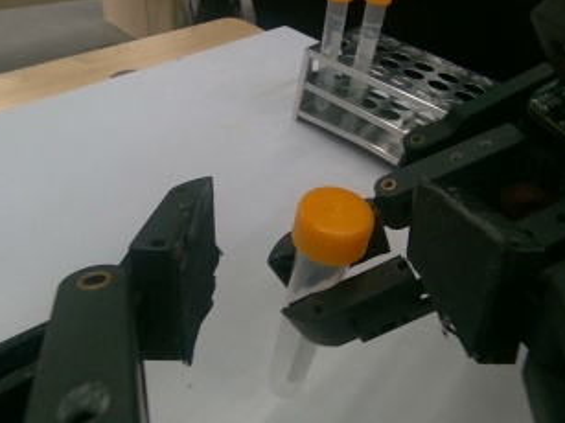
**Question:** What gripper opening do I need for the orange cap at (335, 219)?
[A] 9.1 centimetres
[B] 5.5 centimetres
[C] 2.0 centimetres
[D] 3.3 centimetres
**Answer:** [C] 2.0 centimetres

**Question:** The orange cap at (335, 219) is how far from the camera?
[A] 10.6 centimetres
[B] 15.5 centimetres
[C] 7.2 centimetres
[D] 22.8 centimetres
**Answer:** [A] 10.6 centimetres

